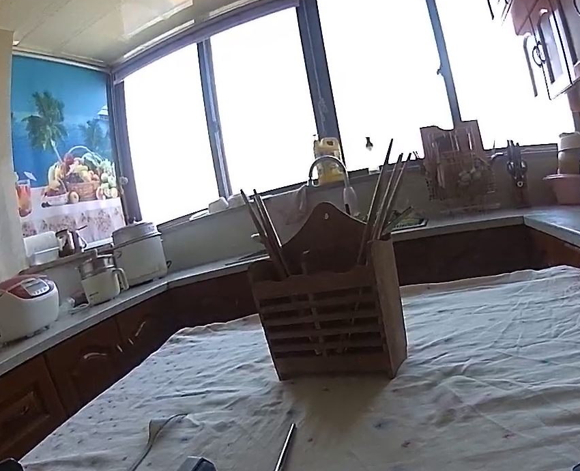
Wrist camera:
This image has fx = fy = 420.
proximity winner pixel <85, 161> vs pixel <435, 147>: pixel <435, 147>
lens-to-pixel <342, 69> distance (centimeters): 220
pixel <541, 403> depth value (centimeters): 26
